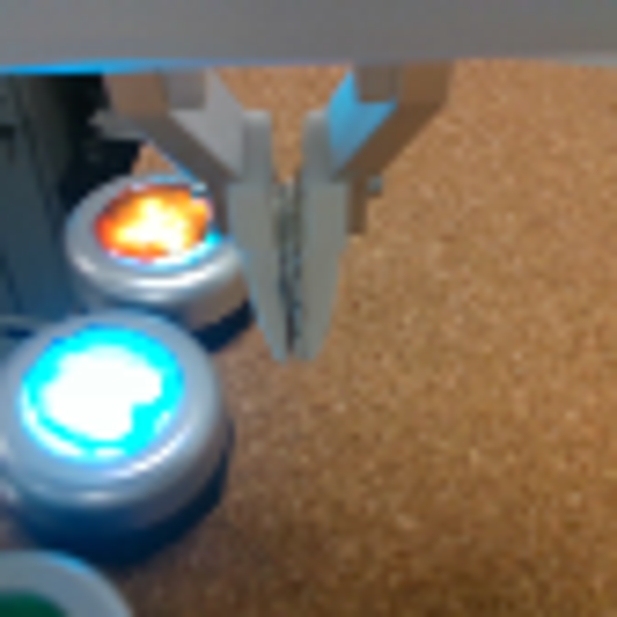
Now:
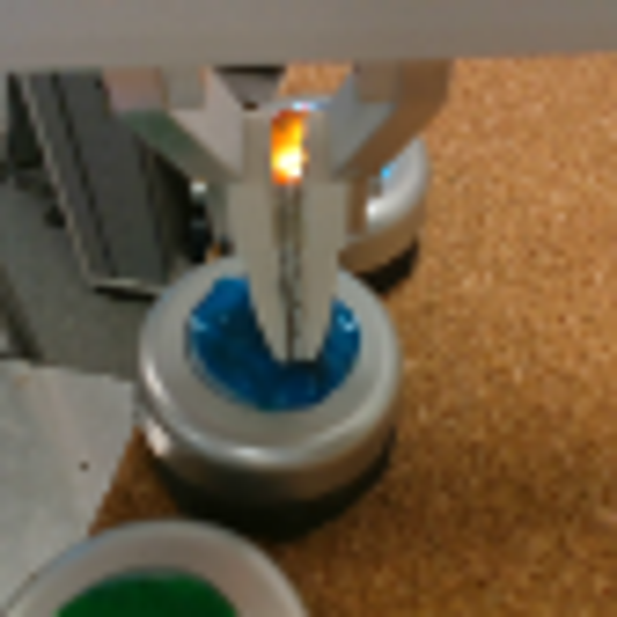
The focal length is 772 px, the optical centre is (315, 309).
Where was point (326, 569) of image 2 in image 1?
[166, 586]
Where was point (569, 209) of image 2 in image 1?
[390, 264]
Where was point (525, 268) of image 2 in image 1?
[348, 317]
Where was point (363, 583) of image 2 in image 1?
[197, 595]
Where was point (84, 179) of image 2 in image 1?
out of view
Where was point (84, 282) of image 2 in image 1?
out of view
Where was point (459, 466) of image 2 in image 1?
[284, 489]
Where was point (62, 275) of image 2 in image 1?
out of view
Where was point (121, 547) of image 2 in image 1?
out of view
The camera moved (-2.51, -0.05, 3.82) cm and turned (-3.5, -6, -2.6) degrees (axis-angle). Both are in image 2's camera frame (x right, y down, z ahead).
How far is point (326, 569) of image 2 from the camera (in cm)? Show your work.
Match in image 1: (166, 586)
Lens distortion: small
With the camera's turn undone = (166, 586) rotated by (3.5, 6, 2.6) degrees = (240, 525)
Parallax in x = 240 − 326 = -86 px
Pixels from centre = 240 − 315 = -75 px
Depth = (focal length × move right − pixels from centre × move ahead) ÷ parallax = (772 × (-2.51) − (-75) × 3.82) ÷ (-86) = (-1937.72 − (-286.5)) ÷ (-86) = -1651.22 ÷ (-86) = 19.2 cm
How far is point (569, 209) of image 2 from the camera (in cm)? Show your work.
Match in image 1: (390, 264)
Lens distortion: small
With the camera's turn undone = (390, 264) rotated by (3.5, 6, 2.6) degrees = (476, 221)
Parallax in x = 476 − 569 = -93 px
Pixels from centre = 476 − 315 = 161 px
Depth = (focal length × move right − pixels from centre × move ahead) ÷ parallax = (772 × (-2.51) − 161 × 3.82) ÷ (-93) = (-1937.72 − 615.02) ÷ (-93) = -2552.74 ÷ (-93) = 27.4 cm
